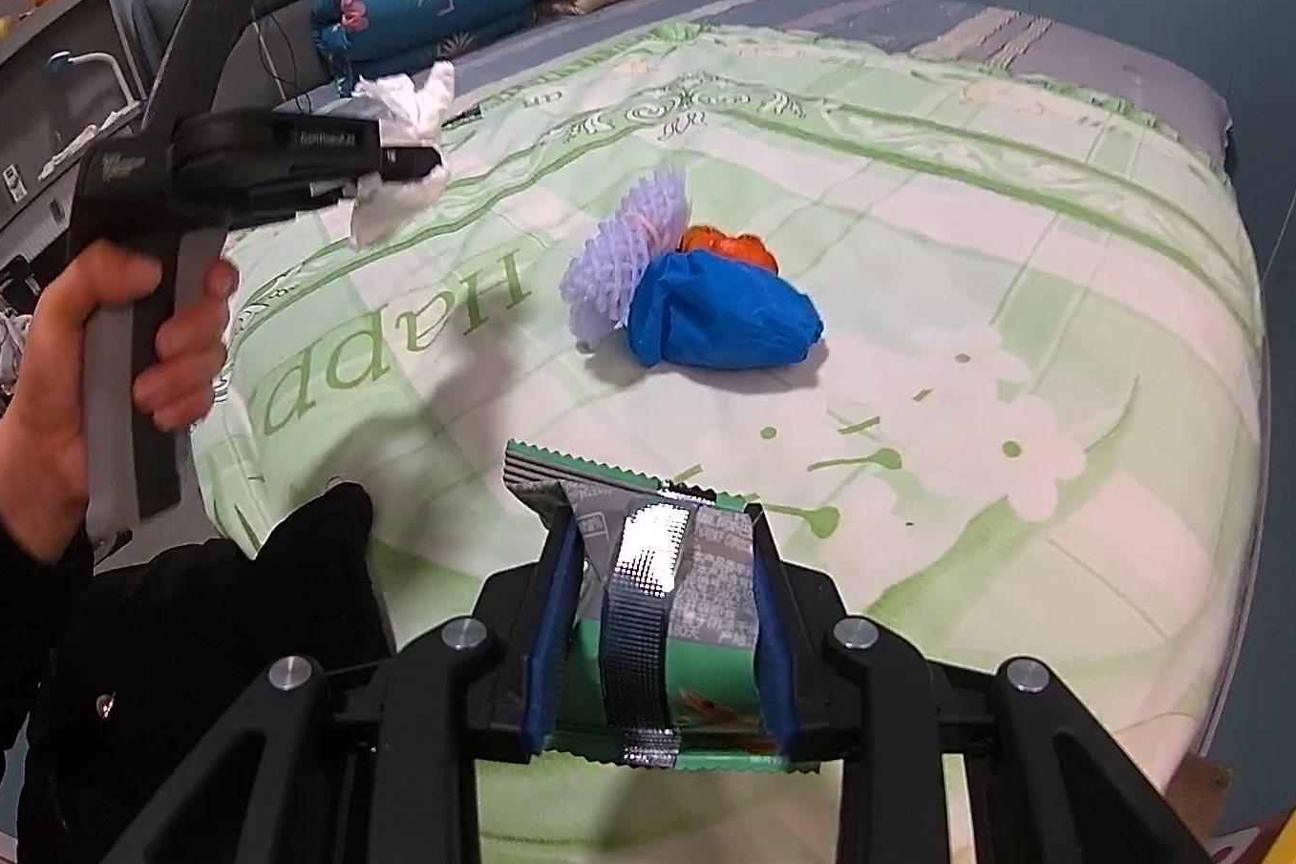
How far back from the lens is the pale green patterned quilt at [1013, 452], in cm?
Its depth is about 22.5cm.
How wide is the blue plastic bag, for grasping purposes, in cm?
The blue plastic bag: about 5.4cm.
need distance the grey sheet at [891, 21] to the blue plastic bag at [700, 309]
Use cm.
Just about 116.8cm.
The blue plastic bag length, in cm?
I'd put the blue plastic bag at 9.6cm.
Depth of the grey sheet at [891, 21] from the viewer, in cm?
About 104.6cm from the camera.
